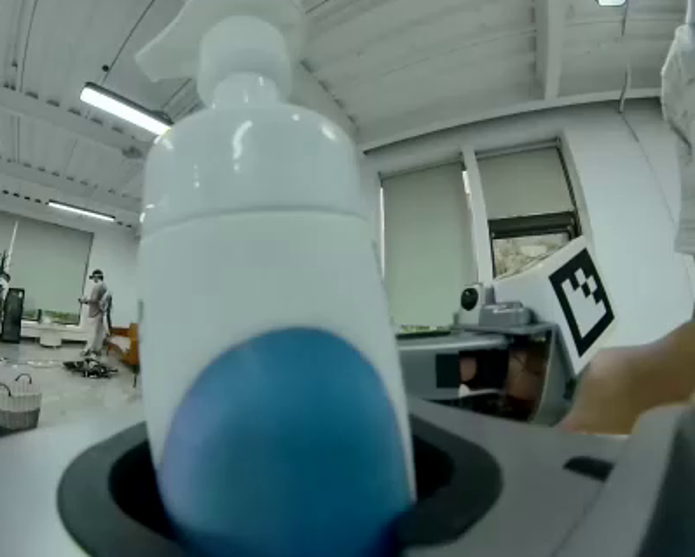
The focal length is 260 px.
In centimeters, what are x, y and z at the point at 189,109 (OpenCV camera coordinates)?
(-129.5, -149.3, 174.2)

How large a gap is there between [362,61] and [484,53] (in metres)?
0.887

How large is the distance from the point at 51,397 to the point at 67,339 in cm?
315.3

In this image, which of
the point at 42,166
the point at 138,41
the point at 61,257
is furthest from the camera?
the point at 61,257

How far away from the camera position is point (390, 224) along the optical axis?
2.522 metres

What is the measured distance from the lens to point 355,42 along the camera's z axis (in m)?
1.434

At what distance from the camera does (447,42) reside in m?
1.434

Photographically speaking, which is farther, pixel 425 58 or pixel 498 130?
pixel 498 130

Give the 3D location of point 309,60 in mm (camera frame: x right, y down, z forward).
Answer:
(-185, -1553, 1534)

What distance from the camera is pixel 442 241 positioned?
228.3cm

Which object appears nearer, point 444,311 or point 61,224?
point 444,311

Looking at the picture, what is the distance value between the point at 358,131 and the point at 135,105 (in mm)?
1944

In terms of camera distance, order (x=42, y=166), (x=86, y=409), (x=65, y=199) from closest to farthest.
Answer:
(x=86, y=409) → (x=42, y=166) → (x=65, y=199)

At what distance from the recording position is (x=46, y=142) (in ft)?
5.077

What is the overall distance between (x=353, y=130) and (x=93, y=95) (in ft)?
7.083

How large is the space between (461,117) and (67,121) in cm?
356.2

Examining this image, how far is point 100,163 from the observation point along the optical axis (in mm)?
2243

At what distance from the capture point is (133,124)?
178.5cm

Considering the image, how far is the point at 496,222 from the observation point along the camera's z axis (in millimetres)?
2043

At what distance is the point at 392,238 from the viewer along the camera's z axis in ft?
8.171

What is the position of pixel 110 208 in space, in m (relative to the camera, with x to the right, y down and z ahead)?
(-4.274, -1.293, 3.488)

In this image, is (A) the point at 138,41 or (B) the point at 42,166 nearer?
(A) the point at 138,41

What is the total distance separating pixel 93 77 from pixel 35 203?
13.453ft
